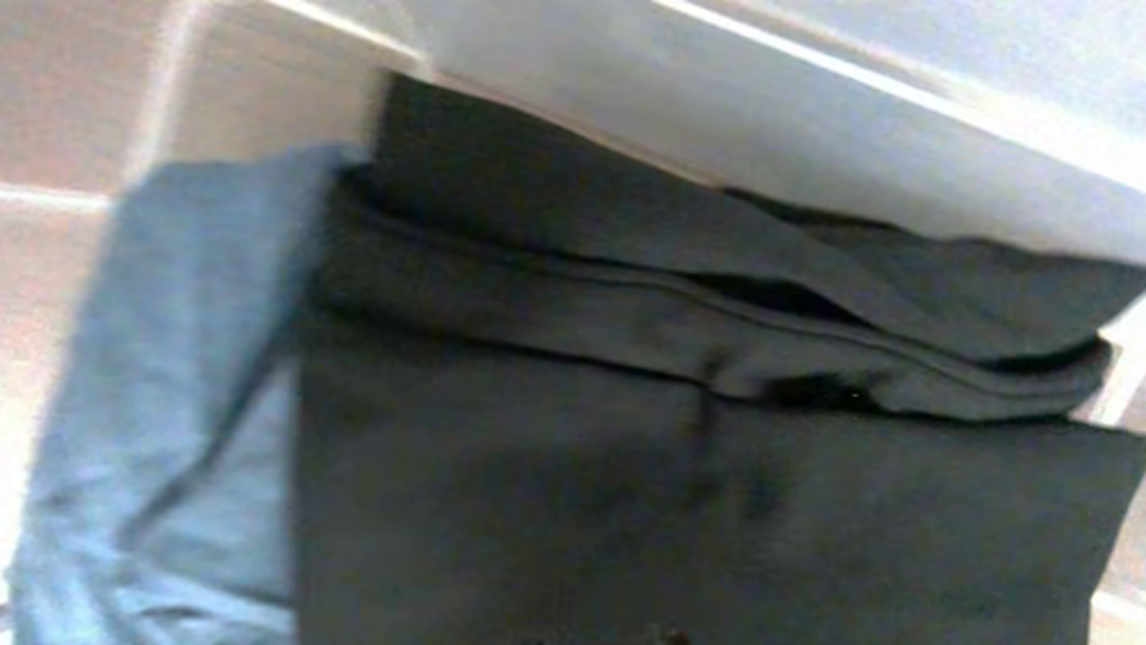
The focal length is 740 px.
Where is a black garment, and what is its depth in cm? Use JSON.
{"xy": [686, 402], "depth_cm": 16.2}
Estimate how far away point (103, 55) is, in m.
0.225
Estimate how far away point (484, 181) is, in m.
0.155
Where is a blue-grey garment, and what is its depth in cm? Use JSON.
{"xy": [151, 570], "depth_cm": 17.9}
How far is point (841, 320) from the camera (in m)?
0.156
